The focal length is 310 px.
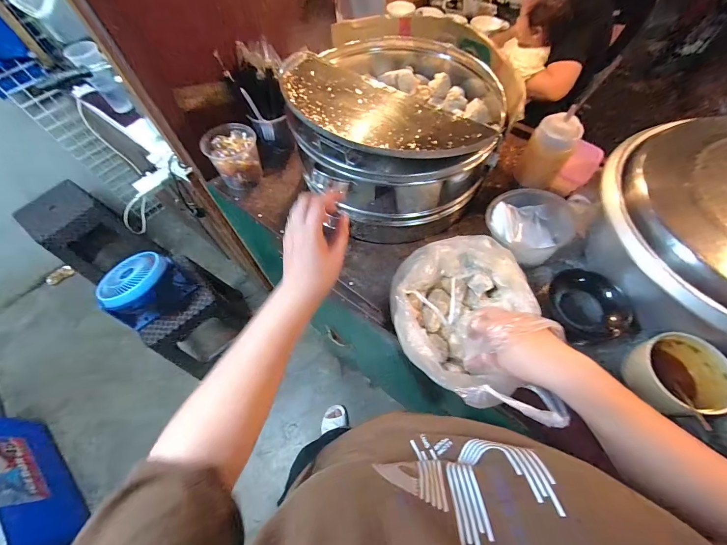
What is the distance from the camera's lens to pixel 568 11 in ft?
3.528

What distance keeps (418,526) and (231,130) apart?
2.562 ft

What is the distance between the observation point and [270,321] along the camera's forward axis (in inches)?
14.42

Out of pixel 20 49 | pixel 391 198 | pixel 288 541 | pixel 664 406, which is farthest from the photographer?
pixel 20 49

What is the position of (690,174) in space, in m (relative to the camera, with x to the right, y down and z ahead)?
(0.471, -0.142, 0.448)

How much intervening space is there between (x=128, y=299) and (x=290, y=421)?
79.1 centimetres

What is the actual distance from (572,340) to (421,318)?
9.79 inches

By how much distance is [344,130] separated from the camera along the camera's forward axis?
1.580 ft

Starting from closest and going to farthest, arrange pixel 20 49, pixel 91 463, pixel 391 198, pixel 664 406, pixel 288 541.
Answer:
pixel 288 541 < pixel 664 406 < pixel 391 198 < pixel 20 49 < pixel 91 463

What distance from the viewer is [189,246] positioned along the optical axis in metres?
1.835

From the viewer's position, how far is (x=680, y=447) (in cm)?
30.0

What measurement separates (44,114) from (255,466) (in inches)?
67.19

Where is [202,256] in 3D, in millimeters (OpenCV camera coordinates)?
(-932, -95, 1804)

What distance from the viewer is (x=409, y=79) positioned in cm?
67.3

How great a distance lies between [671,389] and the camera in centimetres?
42.8

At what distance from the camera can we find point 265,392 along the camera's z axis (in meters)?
0.345

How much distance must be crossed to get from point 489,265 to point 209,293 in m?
1.044

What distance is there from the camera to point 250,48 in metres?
0.669

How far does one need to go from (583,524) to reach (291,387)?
1331mm

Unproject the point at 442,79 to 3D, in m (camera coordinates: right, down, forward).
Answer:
(0.175, -0.424, 0.685)

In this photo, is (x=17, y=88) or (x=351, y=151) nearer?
(x=351, y=151)

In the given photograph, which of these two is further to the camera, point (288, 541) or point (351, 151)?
point (351, 151)

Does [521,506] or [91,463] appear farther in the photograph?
[91,463]
